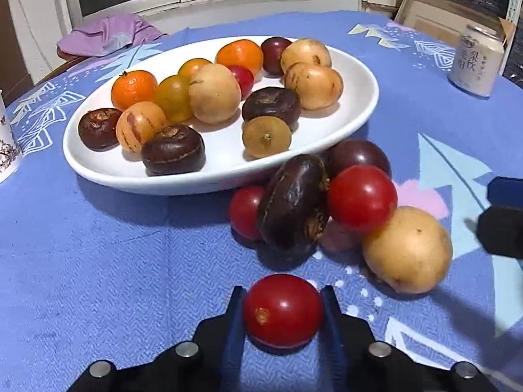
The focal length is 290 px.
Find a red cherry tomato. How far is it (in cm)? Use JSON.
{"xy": [282, 308], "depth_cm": 9.9}
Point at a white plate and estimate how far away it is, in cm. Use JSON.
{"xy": [167, 63], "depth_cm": 26.8}
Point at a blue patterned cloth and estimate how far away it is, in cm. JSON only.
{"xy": [75, 272], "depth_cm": 13.5}
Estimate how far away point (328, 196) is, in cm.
12.1
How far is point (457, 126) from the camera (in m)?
0.235
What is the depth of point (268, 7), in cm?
109.0
